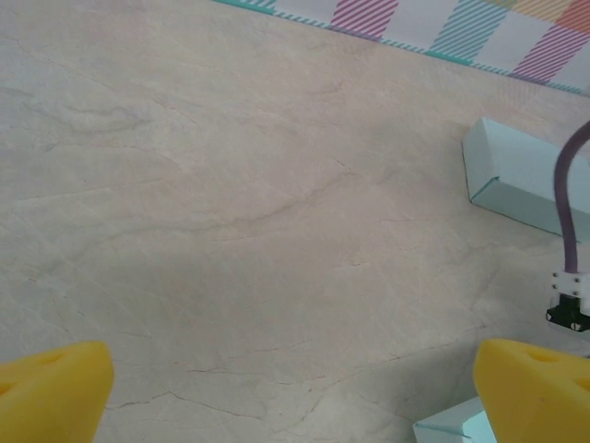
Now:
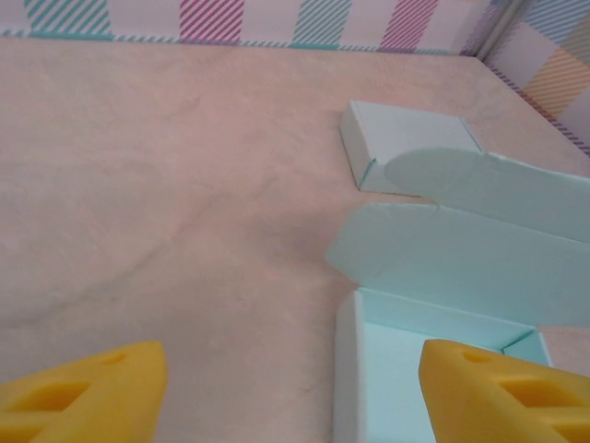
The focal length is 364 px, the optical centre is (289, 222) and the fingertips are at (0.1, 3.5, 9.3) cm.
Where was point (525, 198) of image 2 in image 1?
out of view
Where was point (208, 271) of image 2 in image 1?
[331, 234]
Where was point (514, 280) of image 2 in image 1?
out of view
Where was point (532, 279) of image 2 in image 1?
out of view
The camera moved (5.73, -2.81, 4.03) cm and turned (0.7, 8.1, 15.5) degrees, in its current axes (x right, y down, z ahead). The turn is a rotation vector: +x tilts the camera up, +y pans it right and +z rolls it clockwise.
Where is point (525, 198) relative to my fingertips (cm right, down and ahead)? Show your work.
In image 1: out of view, so can't triangulate
Depth ≈ 16.3 cm
Right of the camera = (x - centre x) · depth / focal length = (525 - 289) · 16.3 / 364 = 10.6 cm
Down from the camera = (y - centre y) · depth / focal length = (198 - 222) · 16.3 / 364 = -1.1 cm
Offset = (right, down, depth) - fingertips = (10.6, -1.1, 16.3) - (0.1, 3.5, 9.3) = (10.5, -4.6, 7.0) cm
If I closed now, would that point be between the fingertips? no
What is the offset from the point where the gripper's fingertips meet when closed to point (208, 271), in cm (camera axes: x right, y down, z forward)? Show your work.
In image 1: (331, 234)
Lens distortion: small
Corrected for the turn = (331, 234) rotated by (-0.7, -8.1, -15.5) degrees = (282, 234)
Disparity in x = 282 - 208 = 74 px
Pixels from centre = 282 - 289 = -7 px
Depth = (focal length · move right - pixels from centre · move ahead) / disparity = (364 · 5.73 - (-7) · 4.03) / 74 = (2085.72 - (-28.21)) / 74 = 2113.93 / 74 = 28.6 cm
Right of the camera = (x - centre x) · depth / focal length = (208 - 289) · 28.6 / 364 = -6.4 cm
Down from the camera = (y - centre y) · depth / focal length = (271 - 222) · 28.6 / 364 = 3.9 cm
Offset = (right, down, depth) - fingertips = (-6.4, 3.9, 28.6) - (0.1, 3.5, 9.3) = (-6.5, 0.4, 19.3) cm
If I closed now, would that point be between the fingertips? no
